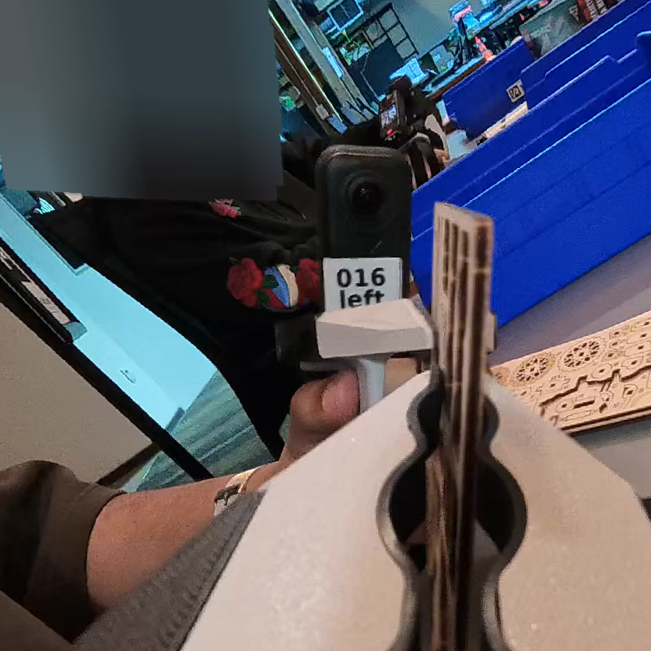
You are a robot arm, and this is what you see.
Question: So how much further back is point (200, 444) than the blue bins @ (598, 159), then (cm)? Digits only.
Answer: 351.3

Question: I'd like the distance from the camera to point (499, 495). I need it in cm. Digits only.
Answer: 9.4

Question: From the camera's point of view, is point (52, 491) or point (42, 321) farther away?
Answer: point (42, 321)

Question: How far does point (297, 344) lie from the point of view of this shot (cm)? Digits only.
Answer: 24.3

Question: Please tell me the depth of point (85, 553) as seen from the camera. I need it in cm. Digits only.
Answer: 40.5

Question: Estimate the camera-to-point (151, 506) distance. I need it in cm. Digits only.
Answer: 41.2

